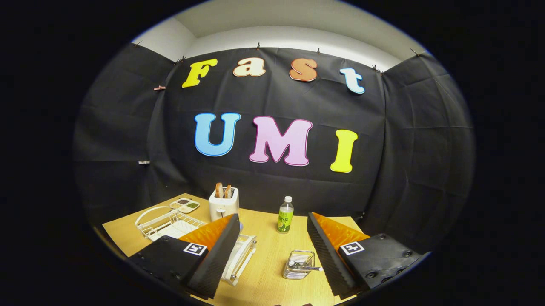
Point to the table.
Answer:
(264,272)

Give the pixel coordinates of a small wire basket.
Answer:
(298,264)

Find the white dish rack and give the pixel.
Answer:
(240,256)

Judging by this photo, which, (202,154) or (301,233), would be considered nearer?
(301,233)

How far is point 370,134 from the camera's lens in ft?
2.527

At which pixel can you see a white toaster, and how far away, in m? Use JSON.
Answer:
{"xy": [224, 203], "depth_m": 0.508}

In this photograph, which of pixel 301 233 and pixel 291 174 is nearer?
pixel 301 233

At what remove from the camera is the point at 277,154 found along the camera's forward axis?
0.761 metres

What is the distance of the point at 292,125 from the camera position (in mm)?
750

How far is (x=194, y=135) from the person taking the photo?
2.473 feet

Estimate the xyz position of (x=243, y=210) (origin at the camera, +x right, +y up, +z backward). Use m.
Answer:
(-0.187, -0.337, -0.725)

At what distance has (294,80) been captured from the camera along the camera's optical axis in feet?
2.401

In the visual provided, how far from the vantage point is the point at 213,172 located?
778mm

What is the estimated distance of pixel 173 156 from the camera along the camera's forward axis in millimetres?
769

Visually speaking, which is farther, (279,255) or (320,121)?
(320,121)

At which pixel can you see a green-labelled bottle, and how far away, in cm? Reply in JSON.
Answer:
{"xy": [285, 215], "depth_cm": 51.5}

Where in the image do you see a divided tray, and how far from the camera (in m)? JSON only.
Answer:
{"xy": [185, 205], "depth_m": 0.624}

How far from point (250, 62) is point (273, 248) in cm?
119.5

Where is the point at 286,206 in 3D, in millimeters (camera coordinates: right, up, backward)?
(40, -219, -528)

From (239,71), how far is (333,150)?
2.731 feet

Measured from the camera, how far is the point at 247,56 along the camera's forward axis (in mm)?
706

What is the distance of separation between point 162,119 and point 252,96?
2.319 ft

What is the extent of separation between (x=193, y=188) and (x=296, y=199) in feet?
2.257
